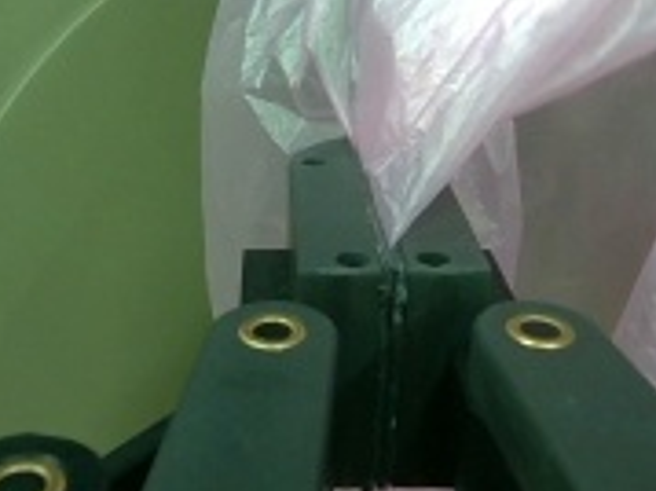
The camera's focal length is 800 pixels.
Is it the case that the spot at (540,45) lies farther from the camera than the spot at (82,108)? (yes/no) no
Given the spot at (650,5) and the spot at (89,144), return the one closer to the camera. the spot at (650,5)
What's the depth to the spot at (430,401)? 8.8 cm
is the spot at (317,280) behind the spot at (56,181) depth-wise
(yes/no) no
